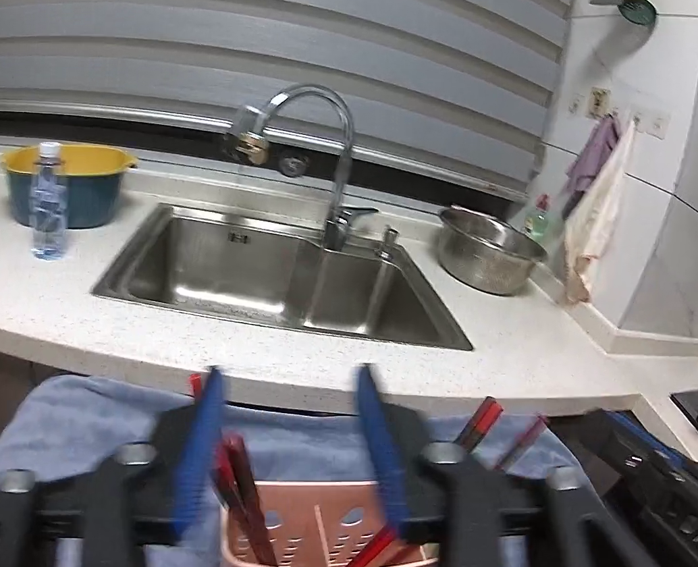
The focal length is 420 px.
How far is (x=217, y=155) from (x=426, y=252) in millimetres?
563

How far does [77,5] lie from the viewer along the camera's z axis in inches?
25.91

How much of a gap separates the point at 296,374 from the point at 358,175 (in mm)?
684

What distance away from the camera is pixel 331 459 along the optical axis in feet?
1.420

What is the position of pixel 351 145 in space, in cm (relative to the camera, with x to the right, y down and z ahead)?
(0.9, -27.3, 79.7)

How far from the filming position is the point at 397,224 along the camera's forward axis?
1027 mm

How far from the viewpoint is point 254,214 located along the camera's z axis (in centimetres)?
93.1

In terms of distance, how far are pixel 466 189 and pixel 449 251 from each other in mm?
292

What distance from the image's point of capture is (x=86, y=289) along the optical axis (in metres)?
0.488

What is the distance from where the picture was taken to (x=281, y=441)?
43.6cm

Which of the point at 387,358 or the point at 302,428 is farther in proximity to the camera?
the point at 387,358

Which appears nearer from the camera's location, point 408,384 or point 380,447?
point 380,447

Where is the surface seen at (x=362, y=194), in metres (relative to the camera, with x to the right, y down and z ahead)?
(0.038, -0.226, 1.048)

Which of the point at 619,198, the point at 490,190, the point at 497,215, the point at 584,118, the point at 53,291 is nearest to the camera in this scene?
the point at 53,291

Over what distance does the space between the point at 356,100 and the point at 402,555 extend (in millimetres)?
920

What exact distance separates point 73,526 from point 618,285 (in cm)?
96.1

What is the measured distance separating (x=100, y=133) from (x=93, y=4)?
0.339 meters

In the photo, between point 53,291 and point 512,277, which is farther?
point 512,277

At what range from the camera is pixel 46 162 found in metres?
0.461

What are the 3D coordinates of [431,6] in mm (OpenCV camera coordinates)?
(225, -667, 841)

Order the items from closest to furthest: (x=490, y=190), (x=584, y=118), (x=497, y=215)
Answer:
(x=584, y=118) → (x=490, y=190) → (x=497, y=215)

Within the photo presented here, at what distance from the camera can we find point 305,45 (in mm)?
838

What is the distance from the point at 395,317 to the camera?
876 millimetres
